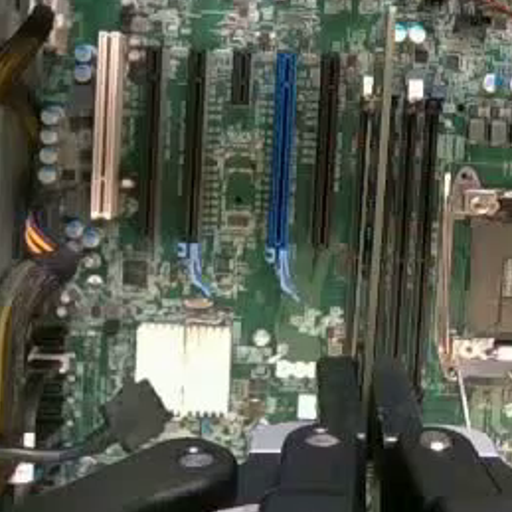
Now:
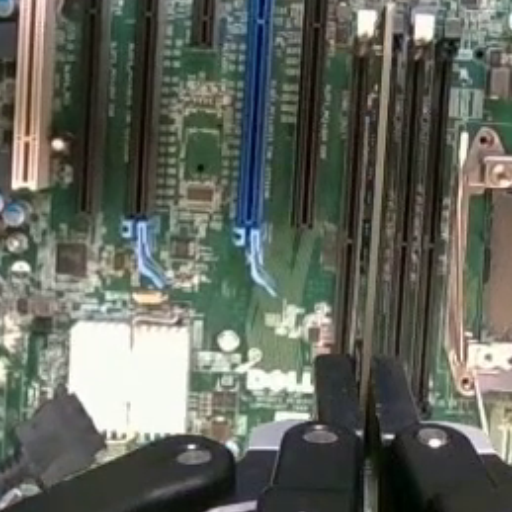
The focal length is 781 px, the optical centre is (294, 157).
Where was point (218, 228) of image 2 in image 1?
[252, 248]
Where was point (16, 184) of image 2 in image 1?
[94, 215]
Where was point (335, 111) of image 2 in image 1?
[345, 154]
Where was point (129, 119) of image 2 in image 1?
[182, 162]
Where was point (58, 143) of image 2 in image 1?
[126, 181]
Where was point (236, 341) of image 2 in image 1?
[267, 337]
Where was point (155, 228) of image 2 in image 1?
[203, 248]
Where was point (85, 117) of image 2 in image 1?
[148, 160]
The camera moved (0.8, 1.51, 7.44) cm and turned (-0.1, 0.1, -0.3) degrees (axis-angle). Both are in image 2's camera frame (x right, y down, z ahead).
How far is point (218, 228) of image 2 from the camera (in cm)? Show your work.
Match in image 1: (252, 248)
Lens distortion: small
Corrected for the turn = (252, 248) rotated by (0.1, -0.1, 0.3) degrees = (250, 246)
Shift in x = 250 - 218 = 32 px
Pixels from centre = 250 - 294 = -44 px
Depth = (focal length * move right - pixels from centre * move ahead) / shift = (781 * 0.8 - (-44) * 7.44) / 32 = (624.8 - (-327.36)) / 32 = 952.16 / 32 = 29.8 cm
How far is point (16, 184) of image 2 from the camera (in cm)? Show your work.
Match in image 1: (94, 215)
Lens distortion: small
Corrected for the turn = (94, 215) rotated by (0.1, -0.1, 0.3) degrees = (92, 213)
Shift in x = 92 - 16 = 76 px
Pixels from centre = 92 - 294 = -202 px
Depth = (focal length * move right - pixels from centre * move ahead) / shift = (781 * 0.8 - (-202) * 7.44) / 76 = (624.8 - (-1502.88)) / 76 = 2127.68 / 76 = 28.0 cm
